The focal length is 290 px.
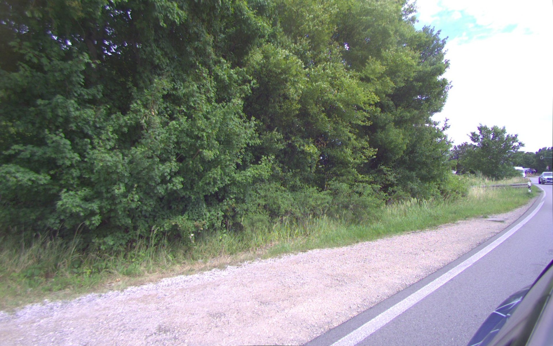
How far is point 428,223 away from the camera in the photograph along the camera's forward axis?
936cm

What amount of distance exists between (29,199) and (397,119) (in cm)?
1238

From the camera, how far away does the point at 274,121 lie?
9.29 metres

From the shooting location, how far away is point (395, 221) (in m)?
8.95

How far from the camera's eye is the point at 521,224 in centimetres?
835

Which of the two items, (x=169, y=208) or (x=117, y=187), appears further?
(x=169, y=208)

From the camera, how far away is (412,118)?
12049 millimetres

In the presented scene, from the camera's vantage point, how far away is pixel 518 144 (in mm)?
34830

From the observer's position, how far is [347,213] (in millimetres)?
9847

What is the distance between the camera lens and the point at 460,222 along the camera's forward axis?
9.10 meters

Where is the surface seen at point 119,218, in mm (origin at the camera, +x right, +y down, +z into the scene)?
(-2797, 848, 5215)

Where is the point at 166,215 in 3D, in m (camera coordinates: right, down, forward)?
(-2.38, 0.98, 6.38)

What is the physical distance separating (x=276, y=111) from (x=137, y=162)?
4.69m

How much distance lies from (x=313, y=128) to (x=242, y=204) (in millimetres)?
3763

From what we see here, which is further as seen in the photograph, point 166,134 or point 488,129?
point 488,129

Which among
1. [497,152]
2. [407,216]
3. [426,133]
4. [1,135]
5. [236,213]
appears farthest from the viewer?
[497,152]

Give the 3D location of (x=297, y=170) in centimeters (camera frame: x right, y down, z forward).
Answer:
(90, 3, 1034)

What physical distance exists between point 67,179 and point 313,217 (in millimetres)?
6566

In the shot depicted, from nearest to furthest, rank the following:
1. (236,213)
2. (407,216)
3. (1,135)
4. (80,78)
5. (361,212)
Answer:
(80,78), (1,135), (236,213), (361,212), (407,216)

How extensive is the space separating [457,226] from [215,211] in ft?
23.2

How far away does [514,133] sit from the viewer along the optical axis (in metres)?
34.6

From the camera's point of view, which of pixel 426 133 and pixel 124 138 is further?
pixel 426 133

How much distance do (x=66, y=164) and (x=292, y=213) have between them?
5639 millimetres
